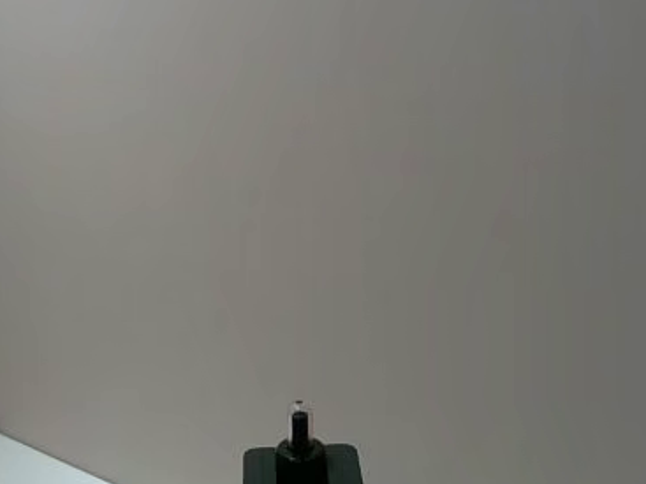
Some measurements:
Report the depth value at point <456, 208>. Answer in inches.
Its depth is about 15.1 inches.
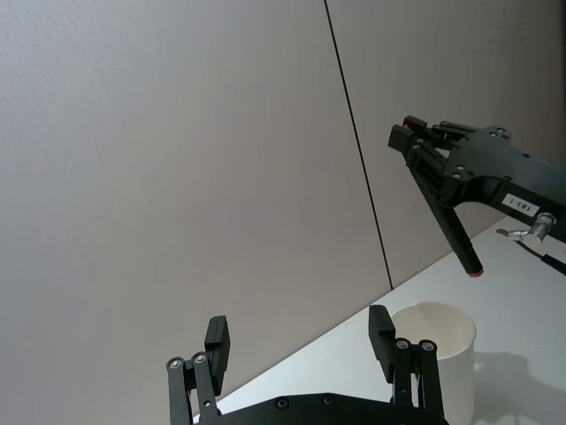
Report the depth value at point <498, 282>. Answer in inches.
Its depth is about 22.1 inches.
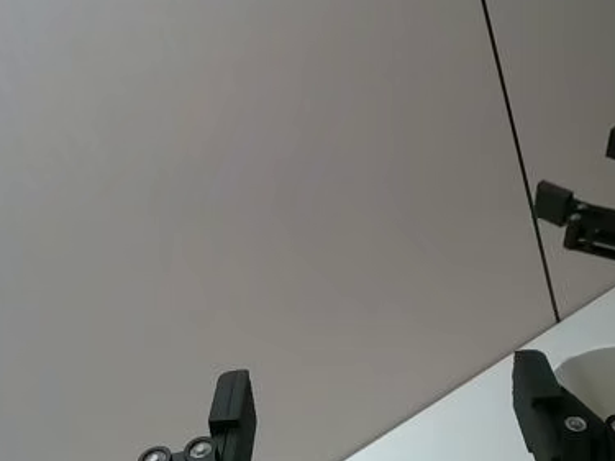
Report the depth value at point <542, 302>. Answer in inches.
Its depth is about 24.1 inches.
